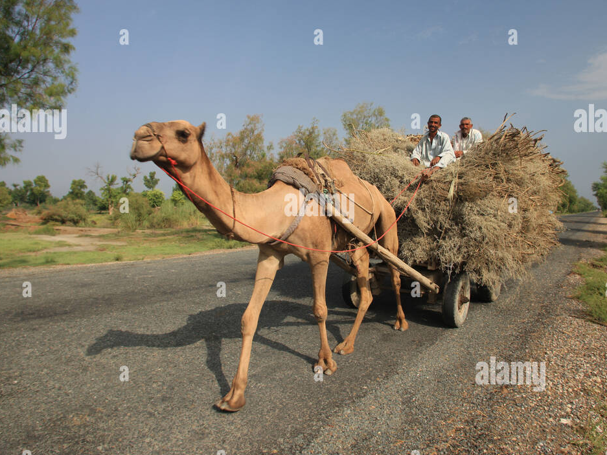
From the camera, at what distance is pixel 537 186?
5.36 metres

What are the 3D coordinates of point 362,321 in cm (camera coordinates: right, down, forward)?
(94, 148, 580)

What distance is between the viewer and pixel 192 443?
2796mm

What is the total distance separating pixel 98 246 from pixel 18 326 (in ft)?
41.5

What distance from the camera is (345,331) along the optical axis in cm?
532

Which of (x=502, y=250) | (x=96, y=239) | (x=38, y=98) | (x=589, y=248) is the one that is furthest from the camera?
(x=96, y=239)

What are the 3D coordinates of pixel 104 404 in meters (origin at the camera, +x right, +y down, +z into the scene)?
(-1.74, 1.56, 3.34)

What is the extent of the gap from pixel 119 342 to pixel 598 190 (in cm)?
7768

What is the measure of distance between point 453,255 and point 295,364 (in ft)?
8.04

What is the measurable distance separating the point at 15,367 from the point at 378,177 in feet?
16.3

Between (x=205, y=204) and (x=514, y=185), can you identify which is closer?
(x=205, y=204)

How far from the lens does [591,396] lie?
11.8 ft

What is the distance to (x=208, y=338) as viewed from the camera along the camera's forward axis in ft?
16.3

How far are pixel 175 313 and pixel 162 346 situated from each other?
1.37 meters

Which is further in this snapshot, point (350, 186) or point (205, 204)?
point (350, 186)

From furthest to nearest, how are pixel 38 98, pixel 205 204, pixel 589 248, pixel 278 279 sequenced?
pixel 589 248, pixel 38 98, pixel 278 279, pixel 205 204

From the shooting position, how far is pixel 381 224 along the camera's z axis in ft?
16.3

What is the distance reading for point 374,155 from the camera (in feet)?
18.9

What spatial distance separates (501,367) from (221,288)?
4993mm

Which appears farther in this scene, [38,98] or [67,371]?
[38,98]

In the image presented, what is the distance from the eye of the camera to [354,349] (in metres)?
4.68

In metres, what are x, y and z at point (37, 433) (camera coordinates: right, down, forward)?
(-2.02, 1.57, 2.91)

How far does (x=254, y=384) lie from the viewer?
376cm
